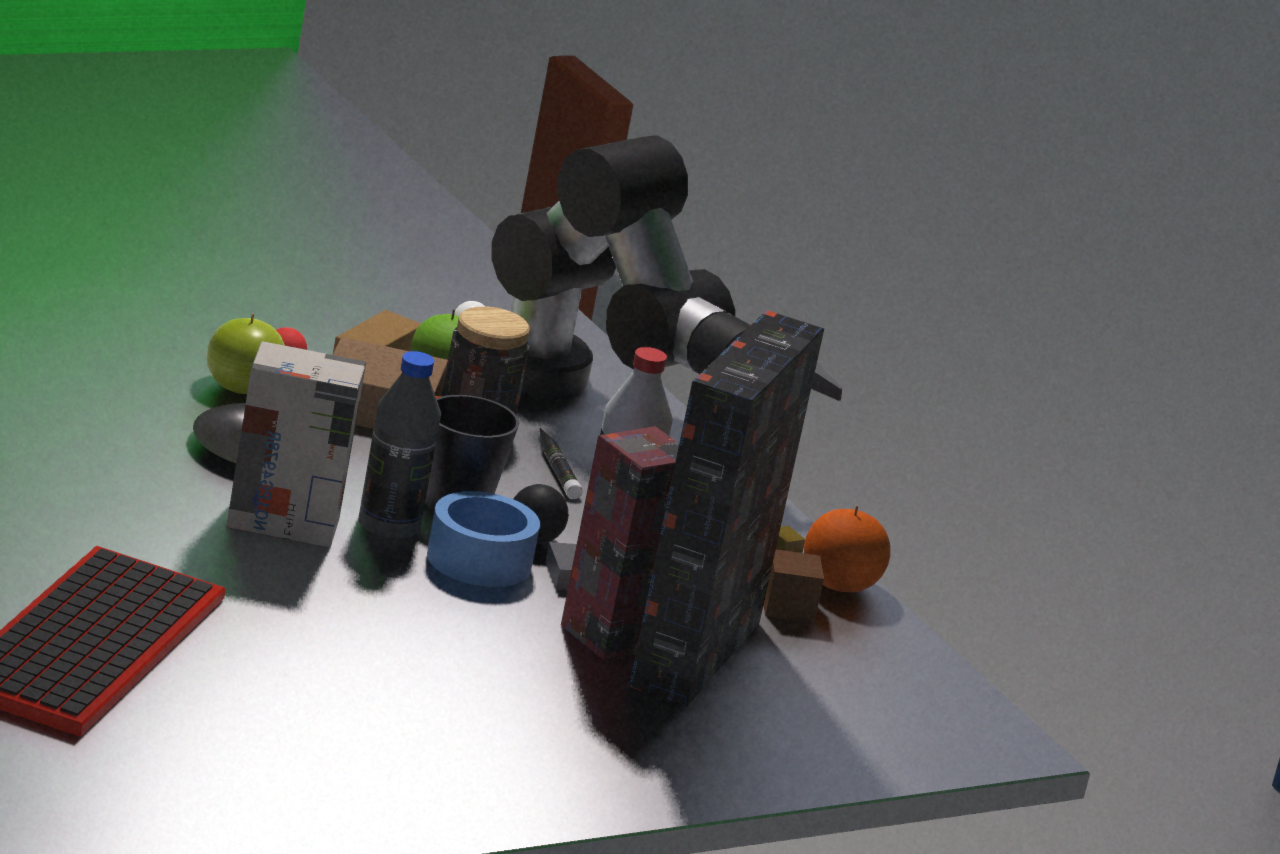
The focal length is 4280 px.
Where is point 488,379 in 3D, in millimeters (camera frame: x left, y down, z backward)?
(149, -47, -4213)

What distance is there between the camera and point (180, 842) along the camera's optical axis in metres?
3.482

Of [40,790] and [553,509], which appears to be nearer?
[40,790]

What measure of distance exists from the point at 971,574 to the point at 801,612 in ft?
6.479

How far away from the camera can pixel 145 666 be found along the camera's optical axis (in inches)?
146.01

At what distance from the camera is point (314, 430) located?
12.950 ft

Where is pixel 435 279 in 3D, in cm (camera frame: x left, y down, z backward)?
(22.0, -15.9, -460.4)

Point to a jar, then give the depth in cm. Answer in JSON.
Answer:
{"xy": [488, 356], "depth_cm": 420.2}

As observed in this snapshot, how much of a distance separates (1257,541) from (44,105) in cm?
218.0

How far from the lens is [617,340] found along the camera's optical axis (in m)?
4.306

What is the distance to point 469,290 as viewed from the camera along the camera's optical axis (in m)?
4.594

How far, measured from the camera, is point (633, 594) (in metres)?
3.880

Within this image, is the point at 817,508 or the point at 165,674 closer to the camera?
the point at 165,674

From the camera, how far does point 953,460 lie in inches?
248.66

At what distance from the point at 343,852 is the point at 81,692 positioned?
0.949 ft

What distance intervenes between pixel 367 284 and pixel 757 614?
2.506ft

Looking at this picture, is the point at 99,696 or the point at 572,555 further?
the point at 572,555

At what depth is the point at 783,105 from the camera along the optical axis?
753.3 cm

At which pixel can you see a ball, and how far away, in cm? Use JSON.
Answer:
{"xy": [545, 510], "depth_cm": 404.8}
